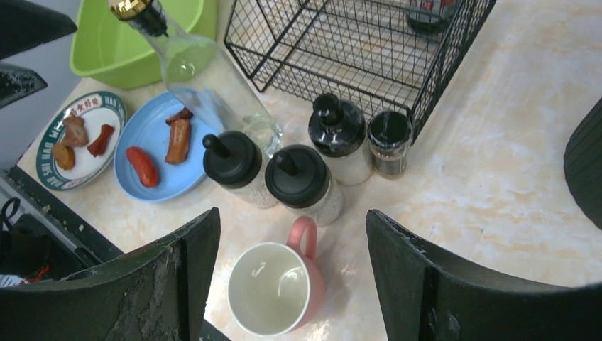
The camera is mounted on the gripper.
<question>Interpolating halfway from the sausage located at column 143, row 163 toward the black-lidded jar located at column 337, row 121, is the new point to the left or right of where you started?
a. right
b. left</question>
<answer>a</answer>
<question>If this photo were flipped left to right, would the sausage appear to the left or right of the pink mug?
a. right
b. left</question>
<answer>a</answer>
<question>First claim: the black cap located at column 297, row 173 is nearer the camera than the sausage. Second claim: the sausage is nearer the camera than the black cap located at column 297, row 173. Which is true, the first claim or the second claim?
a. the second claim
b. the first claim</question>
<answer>b</answer>
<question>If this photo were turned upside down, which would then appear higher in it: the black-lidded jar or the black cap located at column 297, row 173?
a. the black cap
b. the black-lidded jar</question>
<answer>a</answer>
